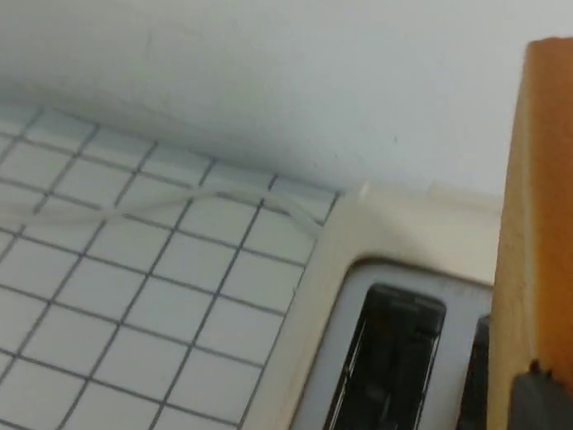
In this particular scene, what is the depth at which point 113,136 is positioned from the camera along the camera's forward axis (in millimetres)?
596

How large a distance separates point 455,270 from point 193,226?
0.27 m

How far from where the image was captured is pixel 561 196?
117 mm

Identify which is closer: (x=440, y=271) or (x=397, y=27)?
(x=440, y=271)

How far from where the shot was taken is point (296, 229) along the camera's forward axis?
53.5cm

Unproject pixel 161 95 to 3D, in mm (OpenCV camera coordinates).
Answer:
(-88, -84, 533)

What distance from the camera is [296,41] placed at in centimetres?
45.1

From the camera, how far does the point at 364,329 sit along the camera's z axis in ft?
0.96

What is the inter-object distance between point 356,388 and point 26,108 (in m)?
0.45

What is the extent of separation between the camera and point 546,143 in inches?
5.03

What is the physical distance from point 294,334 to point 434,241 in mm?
74

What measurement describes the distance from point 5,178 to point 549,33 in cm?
39.7

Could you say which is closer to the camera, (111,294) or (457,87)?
(457,87)

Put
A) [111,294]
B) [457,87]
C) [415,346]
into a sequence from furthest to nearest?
[111,294], [457,87], [415,346]

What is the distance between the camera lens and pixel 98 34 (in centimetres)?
50.9

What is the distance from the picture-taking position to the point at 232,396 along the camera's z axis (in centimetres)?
44.6

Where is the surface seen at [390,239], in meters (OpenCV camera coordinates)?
(0.044, 0.010, 0.314)

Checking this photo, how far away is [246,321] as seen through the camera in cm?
48.0

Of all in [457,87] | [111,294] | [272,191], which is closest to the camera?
[457,87]

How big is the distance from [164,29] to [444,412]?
31.4cm

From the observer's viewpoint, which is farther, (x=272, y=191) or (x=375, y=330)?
(x=272, y=191)

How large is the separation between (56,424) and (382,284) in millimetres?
238

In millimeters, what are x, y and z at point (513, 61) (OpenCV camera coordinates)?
(125, -84, 415)
